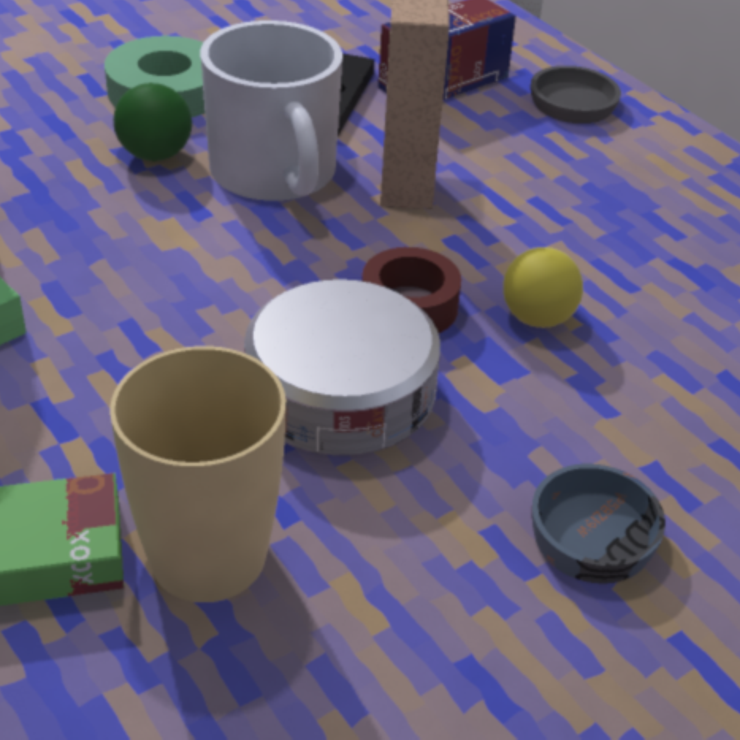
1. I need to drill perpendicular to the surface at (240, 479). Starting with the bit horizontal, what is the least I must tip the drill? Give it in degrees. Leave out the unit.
2
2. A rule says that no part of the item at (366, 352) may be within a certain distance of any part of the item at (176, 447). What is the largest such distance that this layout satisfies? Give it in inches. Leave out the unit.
1.5
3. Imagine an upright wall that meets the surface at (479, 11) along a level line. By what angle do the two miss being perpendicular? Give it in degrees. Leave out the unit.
0
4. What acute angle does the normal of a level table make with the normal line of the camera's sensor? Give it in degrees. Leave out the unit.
48
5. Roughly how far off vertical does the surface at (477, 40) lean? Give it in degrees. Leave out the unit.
0
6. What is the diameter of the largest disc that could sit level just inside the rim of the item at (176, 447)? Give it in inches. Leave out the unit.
2.2
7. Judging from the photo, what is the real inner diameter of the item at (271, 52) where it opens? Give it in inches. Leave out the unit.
2.6
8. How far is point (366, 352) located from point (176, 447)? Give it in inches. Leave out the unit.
3.7
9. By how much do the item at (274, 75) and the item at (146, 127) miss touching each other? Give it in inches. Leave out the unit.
0.3
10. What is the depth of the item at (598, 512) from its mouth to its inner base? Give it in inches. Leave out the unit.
0.5
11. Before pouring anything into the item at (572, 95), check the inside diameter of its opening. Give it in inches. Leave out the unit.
2.0
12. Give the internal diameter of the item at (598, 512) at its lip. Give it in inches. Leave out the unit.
1.9
